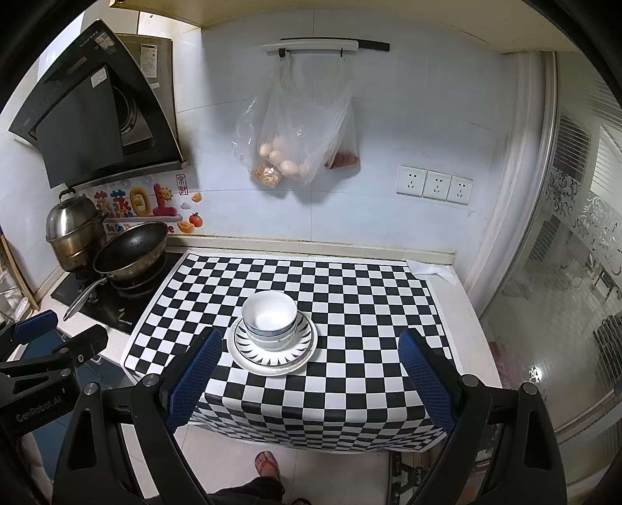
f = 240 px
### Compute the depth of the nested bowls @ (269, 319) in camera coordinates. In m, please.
About 0.470 metres.

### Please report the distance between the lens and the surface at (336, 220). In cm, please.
It's 76.0 centimetres away.

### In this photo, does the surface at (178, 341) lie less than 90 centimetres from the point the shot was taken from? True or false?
True

